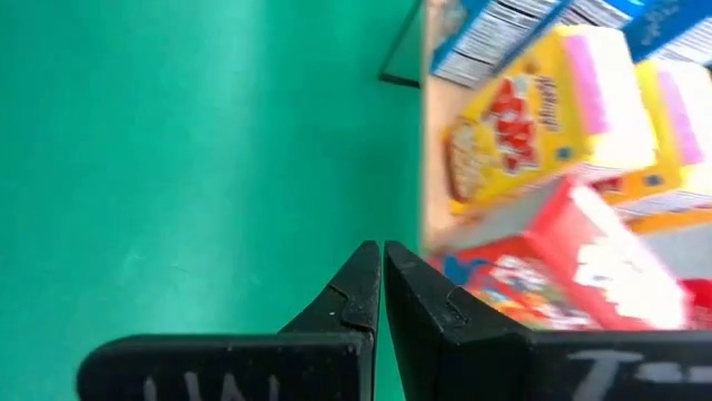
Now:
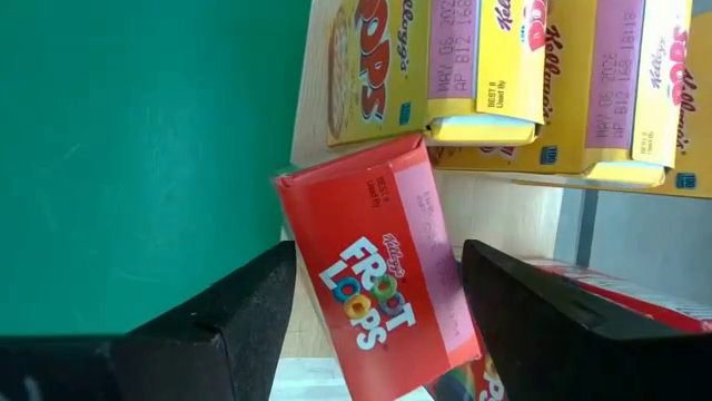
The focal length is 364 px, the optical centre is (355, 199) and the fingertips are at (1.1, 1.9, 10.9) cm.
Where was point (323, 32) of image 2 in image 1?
[434, 139]
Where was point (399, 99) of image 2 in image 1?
[553, 148]
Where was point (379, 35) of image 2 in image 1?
[520, 118]
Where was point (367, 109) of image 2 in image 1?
[513, 167]
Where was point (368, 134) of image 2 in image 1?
[518, 182]
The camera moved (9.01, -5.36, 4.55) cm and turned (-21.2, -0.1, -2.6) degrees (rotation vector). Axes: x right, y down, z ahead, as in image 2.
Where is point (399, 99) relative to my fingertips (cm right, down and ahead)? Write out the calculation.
Match in image 1: (553, 148)
Lens distortion: small
Corrected for the turn = (553, 148) rotated by (21.2, 0.1, 2.6) degrees = (585, 7)
Parallax in x = 585 - 399 = 186 px
Pixels from centre = 585 - 355 = 230 px
Depth = (focal length * move right - pixels from centre * move ahead) / parallax = (364 * 9.01 - 230 * 4.55) / 186 = (3279.64 - 1046.5) / 186 = 2233.14 / 186 = 12.0 cm
Right of the camera = (x - centre x) * depth / focal length = (399 - 355) * 12.0 / 364 = 1.5 cm
Down from the camera = (y - centre y) * depth / focal length = (99 - 199) * 12.0 / 364 = -3.3 cm
Offset = (right, down, depth) - fingertips = (1.5, -3.3, 12.0) - (1.1, 1.9, 10.9) = (0.4, -5.2, 1.1) cm
Between the fingers? no
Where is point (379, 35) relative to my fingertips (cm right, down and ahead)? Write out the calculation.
Match in image 1: (520, 118)
Lens distortion: small
Corrected for the turn = (520, 118) rotated by (21.2, 0.1, 2.6) degrees = (556, -35)
Parallax in x = 556 - 379 = 177 px
Pixels from centre = 556 - 355 = 201 px
Depth = (focal length * move right - pixels from centre * move ahead) / parallax = (364 * 9.01 - 201 * 4.55) / 177 = (3279.64 - 914.55) / 177 = 2365.09 / 177 = 13.4 cm
Right of the camera = (x - centre x) * depth / focal length = (379 - 355) * 13.4 / 364 = 0.9 cm
Down from the camera = (y - centre y) * depth / focal length = (35 - 199) * 13.4 / 364 = -6.0 cm
Offset = (right, down, depth) - fingertips = (0.9, -6.0, 13.4) - (1.1, 1.9, 10.9) = (-0.2, -7.9, 2.5) cm
Between the fingers? no
